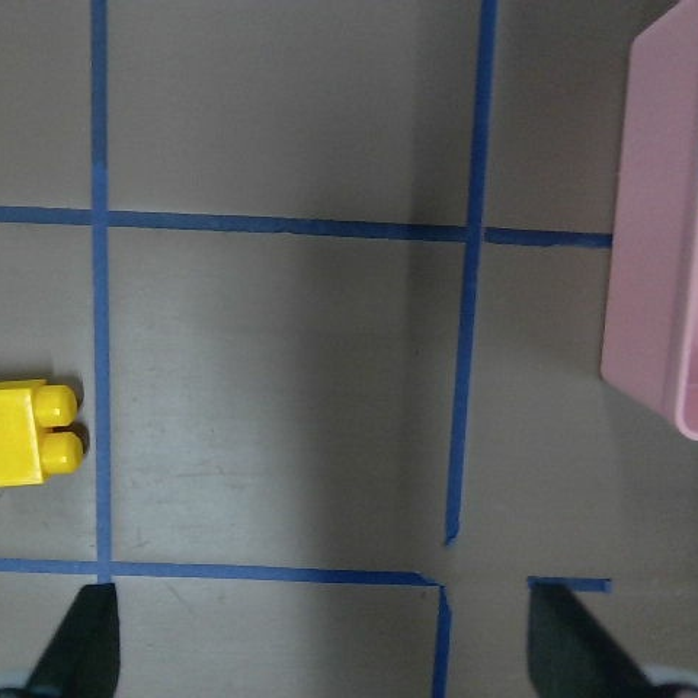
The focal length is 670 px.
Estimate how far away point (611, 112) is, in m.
0.425
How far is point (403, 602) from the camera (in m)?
0.479
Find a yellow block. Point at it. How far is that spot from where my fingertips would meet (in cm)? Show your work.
Where the fingertips would meet: pixel (327, 592), depth ≈ 16.0 cm
Yellow block: pixel (18, 413), depth ≈ 42.3 cm
Ahead = object depth - fingertip depth = 42.3 - 16.0 = 26.3 cm
Right of the fingertips ≈ -17.5 cm
Down from the fingertips ≈ -1.7 cm
Distance = sqrt(ahead^2 + right^2 + down^2) = sqrt(26.3^2 + (-17.5)^2 + (-1.7)^2) = 31.6 cm
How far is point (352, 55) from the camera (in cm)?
41.9
